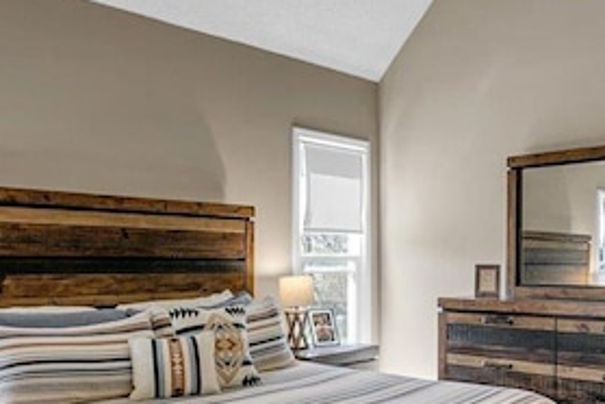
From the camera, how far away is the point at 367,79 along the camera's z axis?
5663 mm

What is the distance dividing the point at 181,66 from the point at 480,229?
2245 millimetres

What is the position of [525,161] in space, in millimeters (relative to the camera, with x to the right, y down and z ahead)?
(1398, -247, 4789)

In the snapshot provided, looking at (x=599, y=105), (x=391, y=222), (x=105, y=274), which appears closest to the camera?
(x=105, y=274)

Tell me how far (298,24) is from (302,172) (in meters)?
0.97

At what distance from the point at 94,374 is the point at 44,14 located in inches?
76.1

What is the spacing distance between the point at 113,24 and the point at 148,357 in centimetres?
197

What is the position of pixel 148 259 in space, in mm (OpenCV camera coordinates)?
(-844, 316, 4092)

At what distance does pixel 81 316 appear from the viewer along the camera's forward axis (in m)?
3.32

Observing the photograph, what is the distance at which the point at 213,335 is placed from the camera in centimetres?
327

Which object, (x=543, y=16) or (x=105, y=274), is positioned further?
(x=543, y=16)

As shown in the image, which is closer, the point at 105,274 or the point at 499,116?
the point at 105,274

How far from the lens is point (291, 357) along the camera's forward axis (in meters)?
3.86

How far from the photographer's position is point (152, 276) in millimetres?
4077

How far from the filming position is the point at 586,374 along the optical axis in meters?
4.03

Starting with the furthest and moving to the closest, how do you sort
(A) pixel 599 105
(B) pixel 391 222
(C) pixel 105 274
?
(B) pixel 391 222 → (A) pixel 599 105 → (C) pixel 105 274

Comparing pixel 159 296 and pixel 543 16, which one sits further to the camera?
pixel 543 16

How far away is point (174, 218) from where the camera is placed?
4256 millimetres

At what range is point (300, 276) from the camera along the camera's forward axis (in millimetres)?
4779

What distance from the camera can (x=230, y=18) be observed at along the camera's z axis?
4.58m

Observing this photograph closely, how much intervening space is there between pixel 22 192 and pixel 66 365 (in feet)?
3.65

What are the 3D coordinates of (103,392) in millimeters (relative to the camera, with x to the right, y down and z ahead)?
(-783, 744, 2909)

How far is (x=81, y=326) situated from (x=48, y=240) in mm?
707
